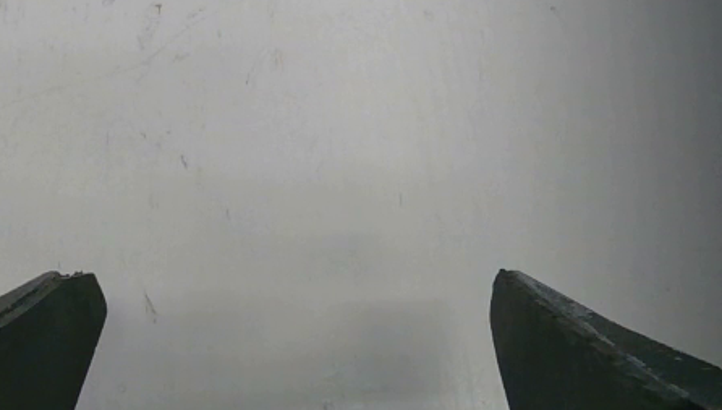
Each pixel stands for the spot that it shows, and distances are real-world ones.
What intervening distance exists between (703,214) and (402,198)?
0.081 m

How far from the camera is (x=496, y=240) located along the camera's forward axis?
19.0 centimetres

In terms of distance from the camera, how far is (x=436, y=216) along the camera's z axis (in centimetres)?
19.0

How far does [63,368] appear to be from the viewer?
131 mm

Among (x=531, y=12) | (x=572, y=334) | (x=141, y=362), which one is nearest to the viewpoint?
(x=572, y=334)

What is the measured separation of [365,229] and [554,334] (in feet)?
0.258

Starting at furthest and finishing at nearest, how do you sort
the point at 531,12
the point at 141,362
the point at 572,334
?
the point at 531,12 > the point at 141,362 > the point at 572,334

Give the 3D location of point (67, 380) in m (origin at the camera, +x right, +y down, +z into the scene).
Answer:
(-0.058, 0.034, 0.133)

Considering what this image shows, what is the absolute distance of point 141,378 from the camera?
0.170m

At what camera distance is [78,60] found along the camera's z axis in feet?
0.633

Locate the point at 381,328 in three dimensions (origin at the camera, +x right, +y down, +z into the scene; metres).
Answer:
(0.005, 0.031, 0.180)

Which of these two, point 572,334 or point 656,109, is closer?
point 572,334

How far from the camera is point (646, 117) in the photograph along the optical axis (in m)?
0.205

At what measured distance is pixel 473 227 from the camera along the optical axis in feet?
0.625

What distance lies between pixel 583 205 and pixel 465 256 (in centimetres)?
3.6

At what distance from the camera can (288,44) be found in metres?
0.201

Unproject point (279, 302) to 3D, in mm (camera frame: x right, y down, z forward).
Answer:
(-21, 25, 179)

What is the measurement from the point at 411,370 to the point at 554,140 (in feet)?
0.246

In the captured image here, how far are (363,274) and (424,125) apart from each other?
0.150 ft

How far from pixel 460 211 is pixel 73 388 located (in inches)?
4.18

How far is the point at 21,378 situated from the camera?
111mm

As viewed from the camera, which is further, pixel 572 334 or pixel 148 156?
pixel 148 156
